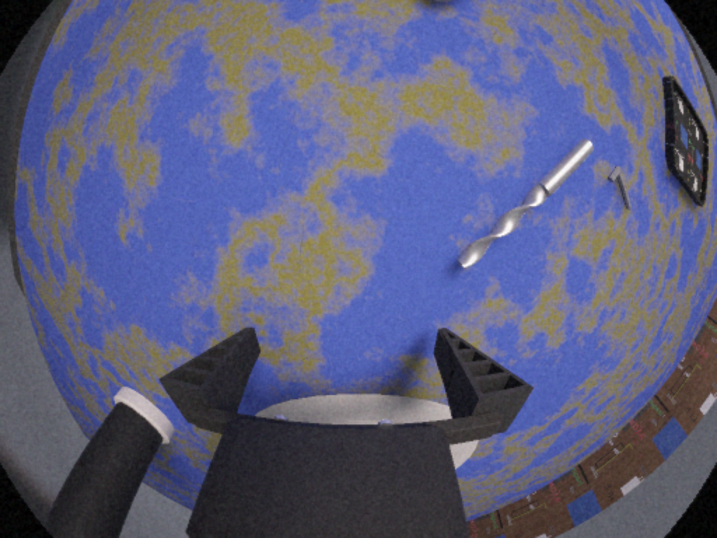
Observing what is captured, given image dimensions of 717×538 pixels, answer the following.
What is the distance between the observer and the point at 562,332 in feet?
0.46

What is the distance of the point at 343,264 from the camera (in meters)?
0.12

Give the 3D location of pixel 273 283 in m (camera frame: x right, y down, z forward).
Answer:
(-0.045, 0.008, 0.129)

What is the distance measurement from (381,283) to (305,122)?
0.281 feet

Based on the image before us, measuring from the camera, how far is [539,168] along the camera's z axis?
0.331 feet

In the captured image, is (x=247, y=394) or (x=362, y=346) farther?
(x=247, y=394)

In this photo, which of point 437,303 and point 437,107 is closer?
point 437,107

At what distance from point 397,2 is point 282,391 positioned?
0.803 ft

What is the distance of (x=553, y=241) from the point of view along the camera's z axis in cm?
11.5

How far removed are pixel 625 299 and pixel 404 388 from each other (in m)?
0.21

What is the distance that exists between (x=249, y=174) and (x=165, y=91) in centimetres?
8.0

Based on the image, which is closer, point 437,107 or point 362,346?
point 437,107

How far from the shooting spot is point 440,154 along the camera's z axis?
102mm

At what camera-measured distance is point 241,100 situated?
9.3 centimetres

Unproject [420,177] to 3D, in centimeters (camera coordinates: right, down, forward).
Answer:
(2.8, -4.1, 10.7)

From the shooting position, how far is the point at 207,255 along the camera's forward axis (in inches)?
4.85

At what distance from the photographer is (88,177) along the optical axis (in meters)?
0.10
